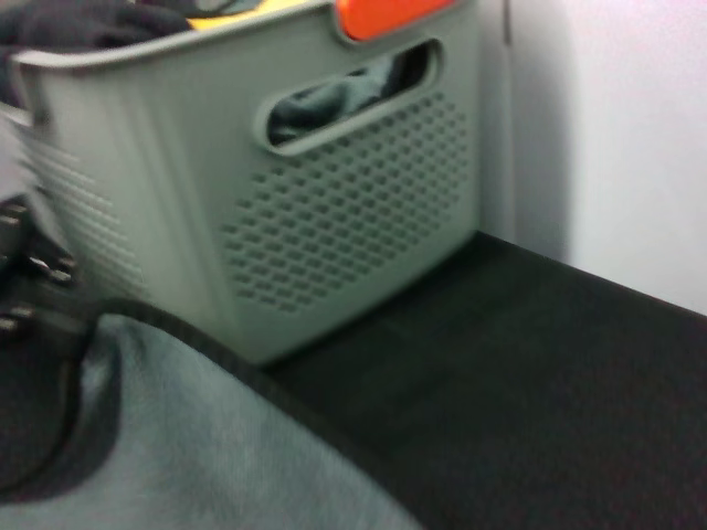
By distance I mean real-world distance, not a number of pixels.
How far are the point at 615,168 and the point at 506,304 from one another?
0.11m

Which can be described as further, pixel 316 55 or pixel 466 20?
pixel 466 20

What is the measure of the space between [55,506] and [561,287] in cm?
32.7

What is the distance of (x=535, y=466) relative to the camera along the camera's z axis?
12.93 inches

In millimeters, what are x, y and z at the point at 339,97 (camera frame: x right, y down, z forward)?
(-12, -95, 376)

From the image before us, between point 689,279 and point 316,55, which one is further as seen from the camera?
point 689,279

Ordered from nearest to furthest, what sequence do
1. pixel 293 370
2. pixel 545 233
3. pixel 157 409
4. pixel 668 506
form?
pixel 668 506 → pixel 157 409 → pixel 293 370 → pixel 545 233

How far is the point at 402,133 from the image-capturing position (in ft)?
1.30

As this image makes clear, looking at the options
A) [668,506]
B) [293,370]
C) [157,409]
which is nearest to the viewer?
[668,506]

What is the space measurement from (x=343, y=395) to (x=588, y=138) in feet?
0.77

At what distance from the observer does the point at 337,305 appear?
432 mm

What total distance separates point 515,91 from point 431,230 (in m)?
0.12

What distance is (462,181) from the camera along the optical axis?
0.46 meters

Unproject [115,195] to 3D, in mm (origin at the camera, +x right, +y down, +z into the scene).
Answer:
(-128, -37, 352)

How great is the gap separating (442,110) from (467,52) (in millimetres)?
37

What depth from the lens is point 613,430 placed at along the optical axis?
341 millimetres

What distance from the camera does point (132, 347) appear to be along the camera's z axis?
38.2 centimetres

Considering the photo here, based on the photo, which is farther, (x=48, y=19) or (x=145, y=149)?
(x=48, y=19)

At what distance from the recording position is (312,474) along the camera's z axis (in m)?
0.31

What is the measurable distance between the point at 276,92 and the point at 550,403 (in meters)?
0.22

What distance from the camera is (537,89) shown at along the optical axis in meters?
0.46

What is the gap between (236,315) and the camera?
38.5 cm

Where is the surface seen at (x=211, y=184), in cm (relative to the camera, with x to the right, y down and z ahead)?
(-7.5, -4.1, 33.6)
